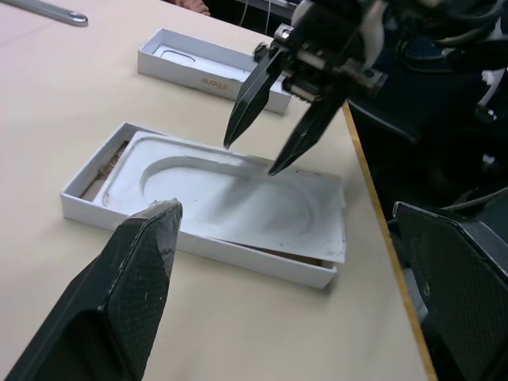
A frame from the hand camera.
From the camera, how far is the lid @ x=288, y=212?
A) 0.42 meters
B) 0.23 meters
B

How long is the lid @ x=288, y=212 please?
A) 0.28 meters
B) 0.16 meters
B

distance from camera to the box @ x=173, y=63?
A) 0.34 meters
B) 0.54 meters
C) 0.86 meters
A

